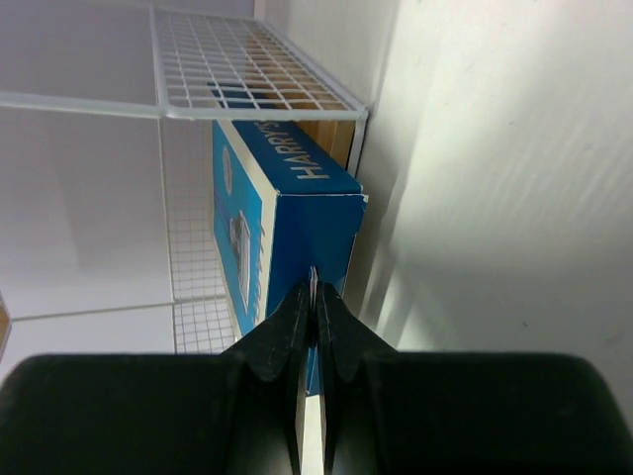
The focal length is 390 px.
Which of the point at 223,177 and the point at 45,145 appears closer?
the point at 223,177

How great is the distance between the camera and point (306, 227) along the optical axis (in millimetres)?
134

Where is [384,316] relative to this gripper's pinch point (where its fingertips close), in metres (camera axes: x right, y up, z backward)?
(0.032, -0.014, -0.012)

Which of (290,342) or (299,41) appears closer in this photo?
(290,342)

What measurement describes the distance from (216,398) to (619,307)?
0.080 metres

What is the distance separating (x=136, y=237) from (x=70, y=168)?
9.1cm

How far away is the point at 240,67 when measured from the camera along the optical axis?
0.198 meters

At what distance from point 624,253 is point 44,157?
1.311ft

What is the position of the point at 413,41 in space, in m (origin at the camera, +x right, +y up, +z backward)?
(0.033, 0.066, -0.130)

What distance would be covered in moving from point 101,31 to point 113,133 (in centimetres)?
8.1

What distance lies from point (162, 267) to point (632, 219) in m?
0.432

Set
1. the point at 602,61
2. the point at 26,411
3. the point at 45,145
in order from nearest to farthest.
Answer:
1. the point at 26,411
2. the point at 602,61
3. the point at 45,145

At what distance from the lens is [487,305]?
0.108m

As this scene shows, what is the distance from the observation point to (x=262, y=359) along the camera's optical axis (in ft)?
0.248

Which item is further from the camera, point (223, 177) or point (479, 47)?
point (223, 177)

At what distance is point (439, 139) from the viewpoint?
0.122m

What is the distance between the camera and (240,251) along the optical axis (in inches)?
7.44

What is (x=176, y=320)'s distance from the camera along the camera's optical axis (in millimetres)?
424

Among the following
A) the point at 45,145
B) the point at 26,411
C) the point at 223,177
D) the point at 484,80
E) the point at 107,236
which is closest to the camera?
the point at 26,411

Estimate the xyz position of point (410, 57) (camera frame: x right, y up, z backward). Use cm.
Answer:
(3.3, 6.1, -13.2)

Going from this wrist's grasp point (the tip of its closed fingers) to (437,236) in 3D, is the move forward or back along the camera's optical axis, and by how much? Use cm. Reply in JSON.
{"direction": "back", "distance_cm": 2.4}

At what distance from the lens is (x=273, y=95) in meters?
0.180

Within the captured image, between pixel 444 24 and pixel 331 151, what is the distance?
2.63 inches

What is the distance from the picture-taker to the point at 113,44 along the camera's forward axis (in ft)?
0.978

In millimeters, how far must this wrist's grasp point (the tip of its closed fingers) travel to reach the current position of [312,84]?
99

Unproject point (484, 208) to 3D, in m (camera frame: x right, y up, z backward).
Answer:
(0.047, 0.008, -0.107)

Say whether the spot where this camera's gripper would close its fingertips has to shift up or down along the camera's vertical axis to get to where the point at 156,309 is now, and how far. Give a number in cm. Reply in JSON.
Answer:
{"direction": "down", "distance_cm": 7.0}
